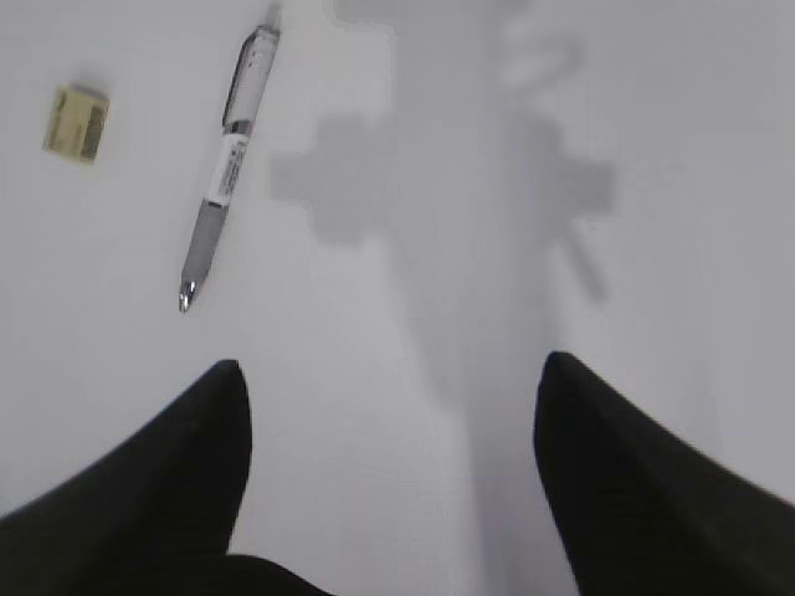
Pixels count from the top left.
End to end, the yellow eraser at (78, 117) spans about 3.2 centimeters.
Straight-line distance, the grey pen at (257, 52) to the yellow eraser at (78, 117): 9.0 centimeters.
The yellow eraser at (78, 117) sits 28.7 centimeters from the camera.
